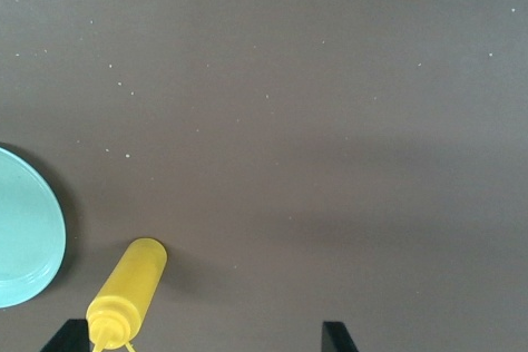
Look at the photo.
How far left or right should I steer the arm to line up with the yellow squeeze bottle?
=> 89 millimetres to the left.
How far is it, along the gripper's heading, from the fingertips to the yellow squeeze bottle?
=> 198 millimetres.
